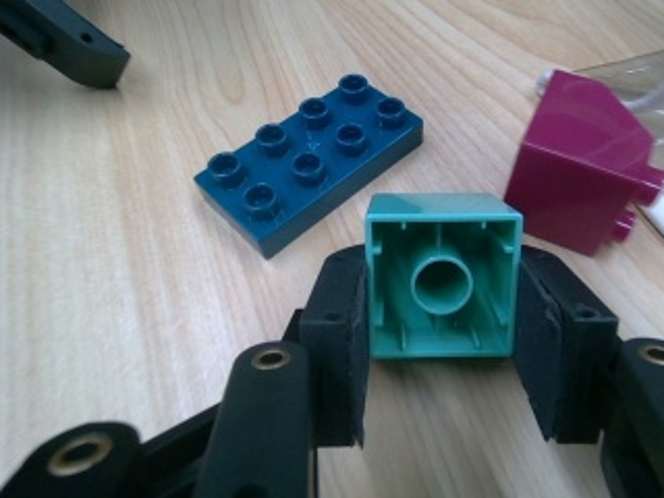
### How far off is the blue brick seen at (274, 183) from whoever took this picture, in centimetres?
Roughly 12.6 centimetres from the viewpoint.

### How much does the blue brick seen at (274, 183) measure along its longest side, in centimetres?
Best guess, 5.9 centimetres.

